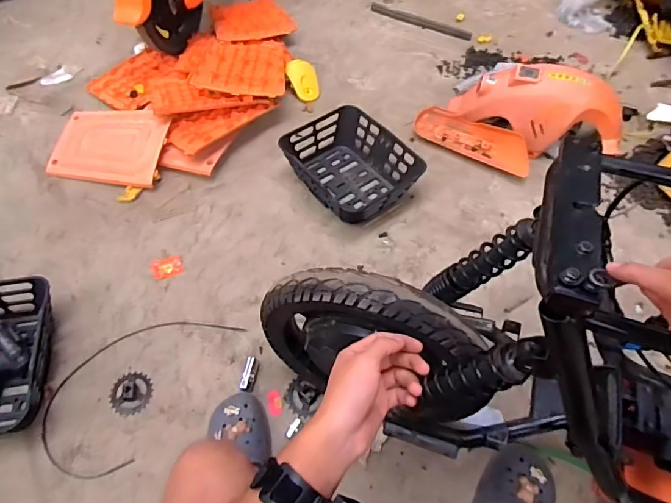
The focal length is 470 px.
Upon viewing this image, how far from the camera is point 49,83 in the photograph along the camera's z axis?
4.707ft

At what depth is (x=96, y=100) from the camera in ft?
4.573

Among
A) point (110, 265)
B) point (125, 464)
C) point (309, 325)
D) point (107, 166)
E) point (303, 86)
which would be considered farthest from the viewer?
point (303, 86)

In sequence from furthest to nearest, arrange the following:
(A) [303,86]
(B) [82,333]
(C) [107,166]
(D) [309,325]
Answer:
(A) [303,86], (C) [107,166], (B) [82,333], (D) [309,325]

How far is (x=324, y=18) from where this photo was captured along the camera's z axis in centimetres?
174.2

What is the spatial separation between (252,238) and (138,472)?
56.8 cm

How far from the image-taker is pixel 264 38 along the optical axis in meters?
1.578

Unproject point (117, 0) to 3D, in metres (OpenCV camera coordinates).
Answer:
(-0.653, -0.750, 1.311)

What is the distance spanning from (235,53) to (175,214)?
1.984 ft

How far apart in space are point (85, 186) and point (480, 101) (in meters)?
1.129

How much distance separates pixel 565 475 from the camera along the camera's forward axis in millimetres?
917

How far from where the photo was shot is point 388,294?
644 mm

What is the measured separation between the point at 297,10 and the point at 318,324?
4.791ft

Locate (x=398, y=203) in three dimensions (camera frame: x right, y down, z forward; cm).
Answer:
(16.1, -12.9, 125.7)

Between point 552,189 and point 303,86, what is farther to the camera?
point 303,86

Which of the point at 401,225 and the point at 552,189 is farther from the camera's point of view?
the point at 401,225

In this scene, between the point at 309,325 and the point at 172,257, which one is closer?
the point at 309,325

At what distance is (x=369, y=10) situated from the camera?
179.4cm

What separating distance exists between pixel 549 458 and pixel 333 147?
91.7cm

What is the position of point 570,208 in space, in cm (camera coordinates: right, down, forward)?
(21.2, -4.0, 44.7)

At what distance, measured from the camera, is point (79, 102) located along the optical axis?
1389 mm

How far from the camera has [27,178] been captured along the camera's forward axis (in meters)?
1.207

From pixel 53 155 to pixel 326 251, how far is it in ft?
2.775
